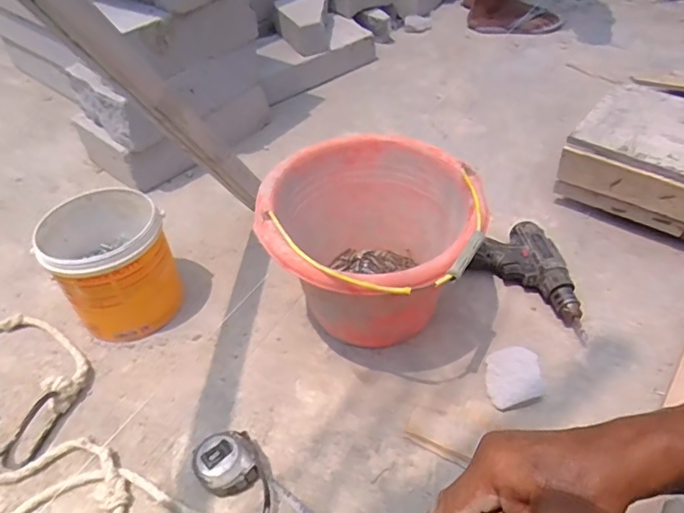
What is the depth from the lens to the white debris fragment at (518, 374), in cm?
67.1
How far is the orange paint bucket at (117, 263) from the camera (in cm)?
75.0
